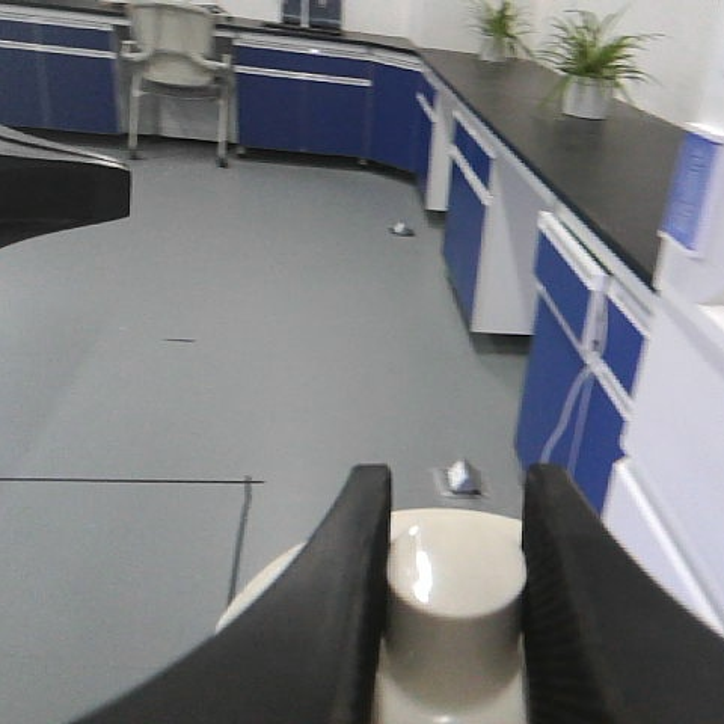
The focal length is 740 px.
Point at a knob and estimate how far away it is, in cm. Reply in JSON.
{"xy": [454, 596], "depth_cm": 10.3}
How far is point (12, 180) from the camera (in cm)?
26.6
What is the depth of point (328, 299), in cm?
266.5
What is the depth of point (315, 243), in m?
3.167
